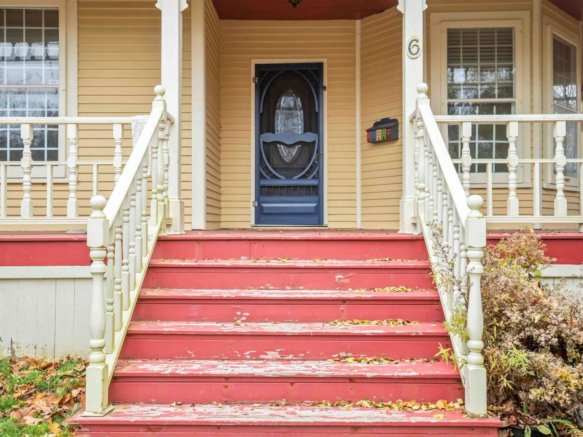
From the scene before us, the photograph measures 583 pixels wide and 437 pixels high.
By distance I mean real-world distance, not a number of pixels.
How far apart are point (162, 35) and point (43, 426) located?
2980 mm

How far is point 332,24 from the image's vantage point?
18.6 ft

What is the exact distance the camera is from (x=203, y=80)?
4.84 m

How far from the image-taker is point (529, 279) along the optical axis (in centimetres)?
296

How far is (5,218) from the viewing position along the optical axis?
360 centimetres

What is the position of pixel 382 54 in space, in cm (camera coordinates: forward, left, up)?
(545, -105, 188)

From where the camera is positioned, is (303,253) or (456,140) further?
(456,140)

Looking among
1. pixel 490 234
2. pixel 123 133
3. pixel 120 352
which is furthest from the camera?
pixel 123 133

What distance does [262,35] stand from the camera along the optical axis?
5673 millimetres

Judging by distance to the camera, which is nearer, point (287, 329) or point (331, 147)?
point (287, 329)

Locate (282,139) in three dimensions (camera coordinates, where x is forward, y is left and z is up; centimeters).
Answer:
(575, 10, 96)

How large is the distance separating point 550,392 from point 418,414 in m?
0.65

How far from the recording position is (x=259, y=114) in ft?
18.8

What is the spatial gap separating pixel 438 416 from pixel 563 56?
200 inches

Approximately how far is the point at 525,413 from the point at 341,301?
3.68 feet

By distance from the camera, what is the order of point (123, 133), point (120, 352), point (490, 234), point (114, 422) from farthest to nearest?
point (123, 133) > point (490, 234) > point (120, 352) > point (114, 422)

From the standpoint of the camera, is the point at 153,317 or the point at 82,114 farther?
the point at 82,114

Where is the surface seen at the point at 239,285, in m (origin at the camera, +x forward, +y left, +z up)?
(3.14, 0.35, -0.44)

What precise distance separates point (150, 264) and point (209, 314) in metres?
0.58

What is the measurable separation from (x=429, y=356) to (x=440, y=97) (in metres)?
3.44

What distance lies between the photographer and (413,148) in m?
3.82

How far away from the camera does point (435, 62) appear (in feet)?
17.2

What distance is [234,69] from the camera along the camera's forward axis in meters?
5.69
